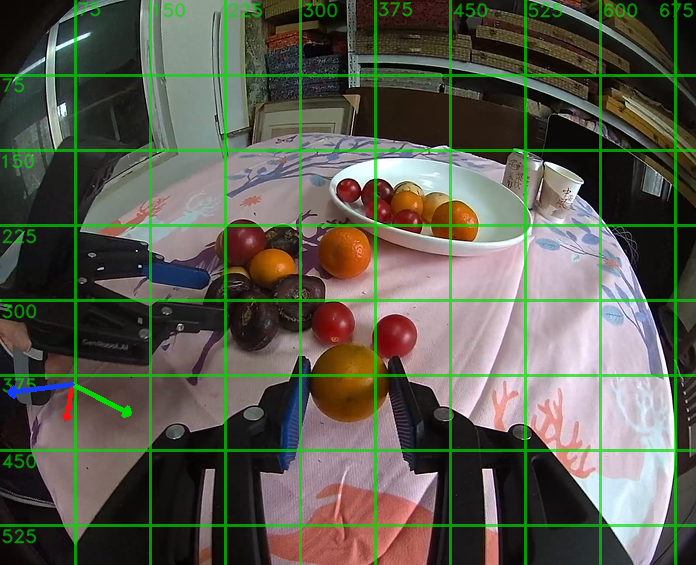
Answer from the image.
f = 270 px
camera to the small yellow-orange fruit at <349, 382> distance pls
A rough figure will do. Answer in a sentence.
The camera is 10 centimeters from the small yellow-orange fruit at <349, 382>.
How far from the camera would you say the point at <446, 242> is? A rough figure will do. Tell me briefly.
Estimated at 21 centimeters.
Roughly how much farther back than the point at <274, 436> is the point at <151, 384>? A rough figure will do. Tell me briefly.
8 centimeters, approximately.
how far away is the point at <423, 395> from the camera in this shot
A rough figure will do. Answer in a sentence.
The camera is 9 centimeters from the point at <423, 395>.
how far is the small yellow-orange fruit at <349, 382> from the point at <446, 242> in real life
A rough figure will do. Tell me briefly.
Looks like 16 centimeters.
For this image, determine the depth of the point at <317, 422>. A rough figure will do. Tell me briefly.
Depth: 15 centimeters.
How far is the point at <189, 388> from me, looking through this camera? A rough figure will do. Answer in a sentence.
Its depth is about 16 centimeters.
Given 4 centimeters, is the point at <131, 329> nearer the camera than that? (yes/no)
No
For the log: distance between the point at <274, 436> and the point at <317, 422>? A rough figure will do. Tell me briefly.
approx 8 centimeters
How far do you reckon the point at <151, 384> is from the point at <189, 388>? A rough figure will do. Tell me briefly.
About 4 centimeters.
